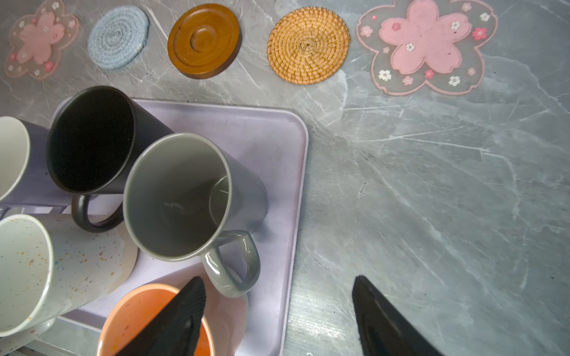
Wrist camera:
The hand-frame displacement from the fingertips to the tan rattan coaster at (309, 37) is 4.5 centimetres to the right, 11.7 centimetres up and 24.9 centimetres forward.
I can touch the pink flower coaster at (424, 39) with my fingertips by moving 18.1 centimetres to the right, 11.3 centimetres up and 22.2 centimetres forward.
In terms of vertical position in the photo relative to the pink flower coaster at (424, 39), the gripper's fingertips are further down.
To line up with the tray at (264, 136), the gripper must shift left.
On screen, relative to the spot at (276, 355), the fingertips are higher.
